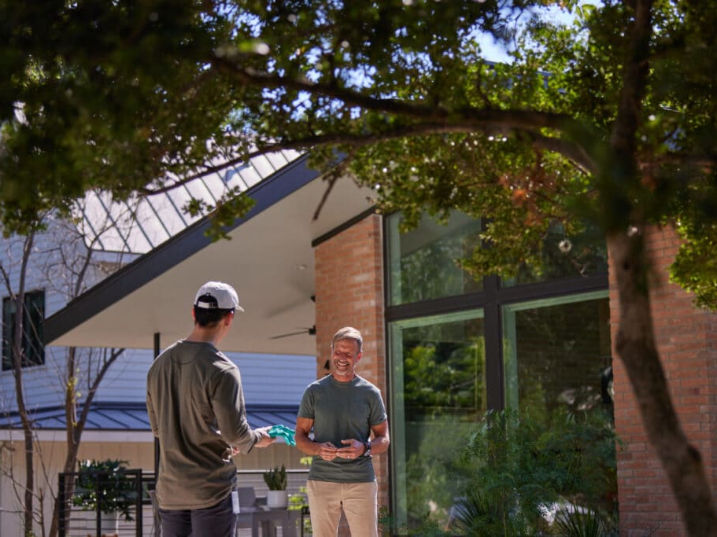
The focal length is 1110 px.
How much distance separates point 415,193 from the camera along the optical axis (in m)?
5.31

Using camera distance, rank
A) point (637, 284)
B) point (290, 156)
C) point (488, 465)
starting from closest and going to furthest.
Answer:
point (637, 284), point (488, 465), point (290, 156)

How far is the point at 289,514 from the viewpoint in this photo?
11.1 meters

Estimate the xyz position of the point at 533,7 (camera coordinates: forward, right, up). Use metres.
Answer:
(5.14, 0.81, 1.20)

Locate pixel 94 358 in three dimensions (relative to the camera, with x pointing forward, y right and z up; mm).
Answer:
(18378, -4378, -1485)

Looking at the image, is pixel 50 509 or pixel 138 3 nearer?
pixel 138 3

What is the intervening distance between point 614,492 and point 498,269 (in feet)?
12.6

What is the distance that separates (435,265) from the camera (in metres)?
10.7

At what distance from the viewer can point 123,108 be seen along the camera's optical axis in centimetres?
355

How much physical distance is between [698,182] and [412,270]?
22.4 feet

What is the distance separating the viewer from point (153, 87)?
3827 millimetres

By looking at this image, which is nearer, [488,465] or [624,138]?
[624,138]

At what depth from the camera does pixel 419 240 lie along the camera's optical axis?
35.9 ft

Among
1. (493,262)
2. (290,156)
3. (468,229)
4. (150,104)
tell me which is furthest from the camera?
(290,156)

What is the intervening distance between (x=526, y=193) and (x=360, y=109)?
0.91 meters

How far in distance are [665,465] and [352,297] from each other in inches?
315

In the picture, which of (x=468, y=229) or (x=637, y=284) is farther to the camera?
(x=468, y=229)

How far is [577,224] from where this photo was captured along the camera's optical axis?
5601 mm

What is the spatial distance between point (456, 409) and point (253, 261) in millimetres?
2839

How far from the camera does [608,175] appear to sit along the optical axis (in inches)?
134

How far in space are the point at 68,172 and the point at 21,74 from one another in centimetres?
49

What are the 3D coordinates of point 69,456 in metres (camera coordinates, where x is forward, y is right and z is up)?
(15.53, -4.04, -2.63)

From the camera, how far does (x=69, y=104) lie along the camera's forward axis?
379cm
